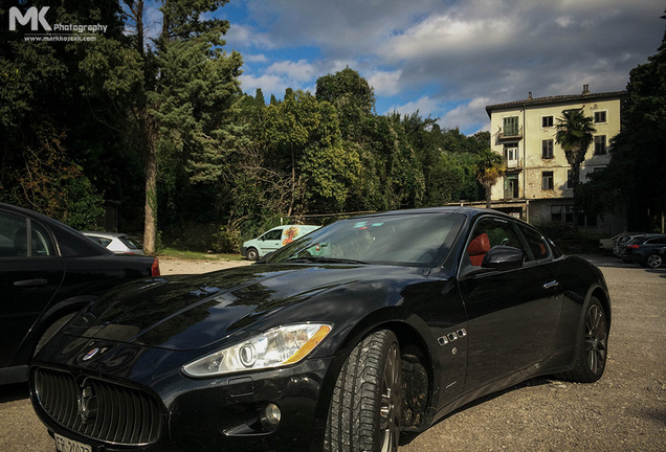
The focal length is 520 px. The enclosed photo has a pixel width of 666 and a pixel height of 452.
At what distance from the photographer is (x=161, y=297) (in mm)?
2812

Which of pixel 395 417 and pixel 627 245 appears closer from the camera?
pixel 395 417

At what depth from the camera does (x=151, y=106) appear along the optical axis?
23984 mm

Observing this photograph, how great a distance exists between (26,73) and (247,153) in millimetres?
12788

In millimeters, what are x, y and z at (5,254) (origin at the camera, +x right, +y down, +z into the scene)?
(-2491, 219, 3924)

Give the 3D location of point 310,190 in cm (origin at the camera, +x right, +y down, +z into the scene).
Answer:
(-135, -210, 3083)

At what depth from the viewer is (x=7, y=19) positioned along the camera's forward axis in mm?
18547

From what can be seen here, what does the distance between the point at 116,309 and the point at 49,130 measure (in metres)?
20.7

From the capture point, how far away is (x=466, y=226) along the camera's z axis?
341 cm

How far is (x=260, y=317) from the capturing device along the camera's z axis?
2.24m

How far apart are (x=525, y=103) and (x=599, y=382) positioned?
52.0 metres

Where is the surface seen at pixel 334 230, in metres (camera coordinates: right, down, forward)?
(0.01, 0.04, 4.01)

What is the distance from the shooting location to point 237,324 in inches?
87.0

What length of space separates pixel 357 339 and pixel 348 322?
9 centimetres

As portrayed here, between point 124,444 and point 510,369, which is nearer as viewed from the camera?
point 124,444

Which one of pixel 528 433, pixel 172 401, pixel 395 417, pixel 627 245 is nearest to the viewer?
pixel 172 401

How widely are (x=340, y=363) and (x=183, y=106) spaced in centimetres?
2304

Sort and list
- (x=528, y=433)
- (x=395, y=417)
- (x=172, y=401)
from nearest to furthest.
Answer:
(x=172, y=401), (x=395, y=417), (x=528, y=433)

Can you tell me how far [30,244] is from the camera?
13.5 ft

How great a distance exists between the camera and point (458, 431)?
3.17 metres

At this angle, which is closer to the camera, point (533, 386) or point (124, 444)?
point (124, 444)

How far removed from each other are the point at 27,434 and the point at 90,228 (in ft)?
66.1

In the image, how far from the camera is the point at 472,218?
354cm
